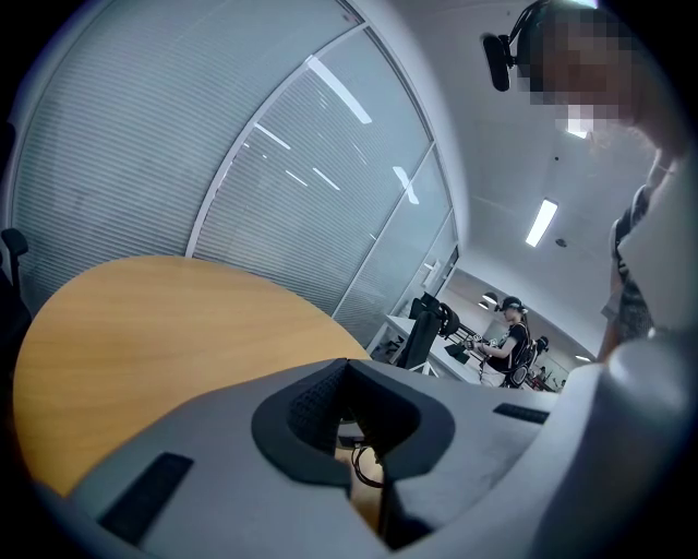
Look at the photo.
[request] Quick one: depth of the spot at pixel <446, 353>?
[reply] 133.1 centimeters.
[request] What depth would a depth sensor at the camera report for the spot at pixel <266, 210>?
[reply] 71.1 centimeters.
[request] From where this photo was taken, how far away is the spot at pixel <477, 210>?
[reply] 260.2 centimeters.
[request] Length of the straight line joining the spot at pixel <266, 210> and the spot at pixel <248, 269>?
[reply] 32.0 centimeters.
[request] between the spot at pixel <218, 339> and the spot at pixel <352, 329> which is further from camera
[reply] The spot at pixel <352, 329>.
